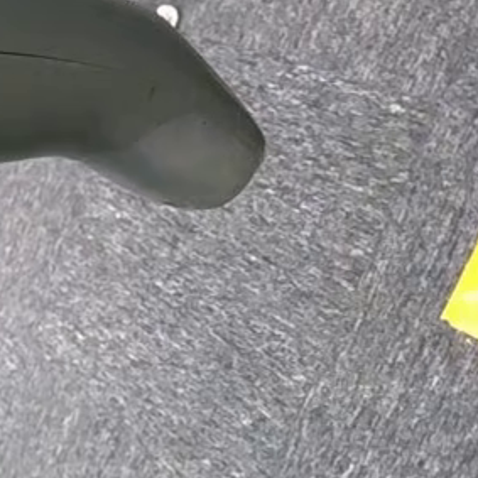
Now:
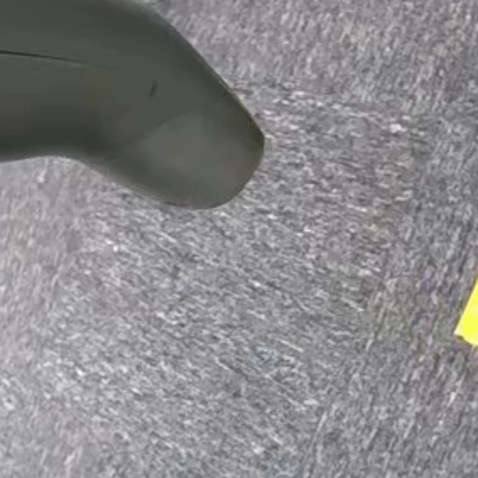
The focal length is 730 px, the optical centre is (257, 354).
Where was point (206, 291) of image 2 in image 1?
[204, 262]
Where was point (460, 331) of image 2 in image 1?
[446, 316]
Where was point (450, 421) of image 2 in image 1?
[431, 404]
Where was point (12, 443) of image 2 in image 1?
[13, 402]
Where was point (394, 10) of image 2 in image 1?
out of view
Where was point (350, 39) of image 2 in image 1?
[355, 14]
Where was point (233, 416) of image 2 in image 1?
[225, 387]
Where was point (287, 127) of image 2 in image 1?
[289, 101]
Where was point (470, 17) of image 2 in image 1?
out of view
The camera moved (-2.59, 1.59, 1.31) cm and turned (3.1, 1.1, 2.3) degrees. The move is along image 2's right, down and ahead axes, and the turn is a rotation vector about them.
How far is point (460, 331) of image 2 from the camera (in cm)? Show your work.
Same point in image 1: (446, 316)
Lens distortion: small
With the camera's turn undone = (446, 316) rotated by (-3.1, -1.1, -2.3) degrees = (430, 348)
Disparity in x = 430 - 460 = -30 px
Pixels from centre = 430 - 257 = 173 px
Depth = (focal length · move right - pixels from centre · move ahead) / disparity = (730 · (-2.59) - 173 · 1.31) / (-30) = (-1890.7 - 226.63) / (-30) = -2117.33 / (-30) = 70.6 cm
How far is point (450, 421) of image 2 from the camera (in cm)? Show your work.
Same point in image 1: (431, 404)
Lens distortion: small
With the camera's turn undone = (431, 404) rotated by (-3.1, -1.1, -2.3) degrees = (420, 437)
Disparity in x = 420 - 450 = -30 px
Pixels from centre = 420 - 257 = 163 px
Depth = (focal length · move right - pixels from centre · move ahead) / disparity = (730 · (-2.59) - 163 · 1.31) / (-30) = (-1890.7 - 213.53) / (-30) = -2104.23 / (-30) = 70.1 cm
